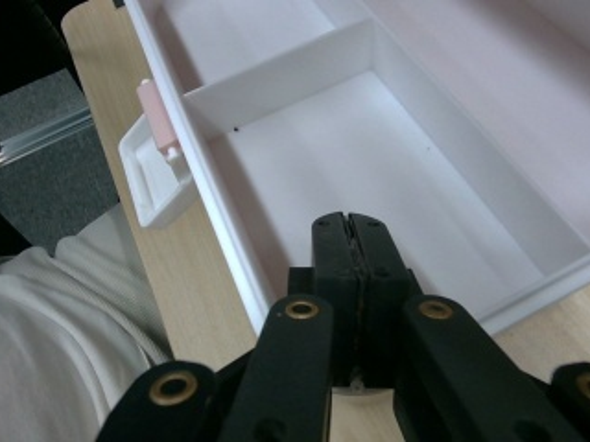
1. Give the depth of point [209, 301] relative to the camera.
roughly 24.0 cm
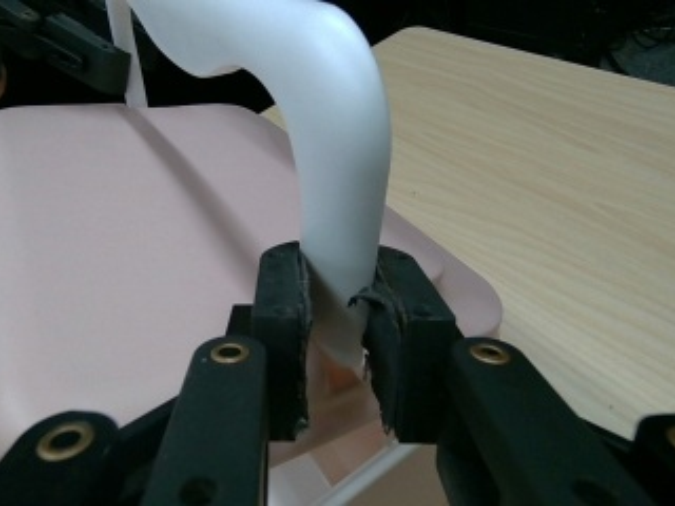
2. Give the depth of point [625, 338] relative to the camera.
roughly 30.1 cm
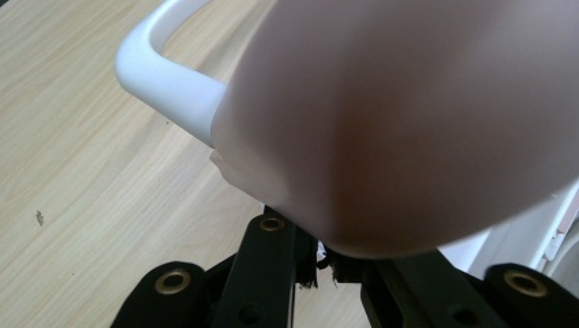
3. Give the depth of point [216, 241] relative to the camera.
roughly 28.8 cm
